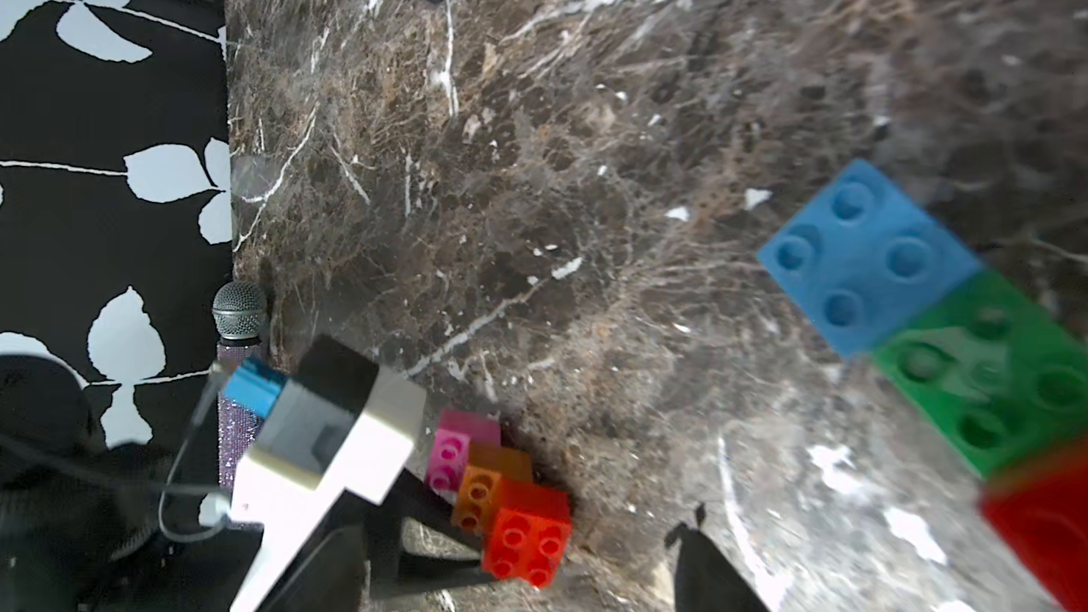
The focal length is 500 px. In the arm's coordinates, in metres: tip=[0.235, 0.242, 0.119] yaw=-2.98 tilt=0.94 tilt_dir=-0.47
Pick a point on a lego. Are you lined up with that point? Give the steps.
Lego: pixel (860, 258)
Going straight down, the gripper lands at: (756, 434)
Gap right in the picture ≈ 0.040 m
Gap up in the picture ≈ 0.052 m
Picture right, in the arm's axes = (cos(yaw), sin(yaw)) = (cos(-2.98), sin(-2.98)) = (-0.987, -0.161)
Picture up, in the arm's axes = (-sin(yaw), cos(yaw)) = (0.161, -0.987)
Move = gap right × picture right + gap up × picture up = 0.040 × (-0.987, -0.161) + 0.052 × (0.161, -0.987) = (-0.031, -0.058) m
New position = tip + move = (0.235, 0.242) + (-0.031, -0.058) = (0.204, 0.184) m
Length of the move = √((-0.031)² + (-0.058)²) = 0.066 m
Lined up (within 0.02 m)? 0.066 ≥ 0.02, so no
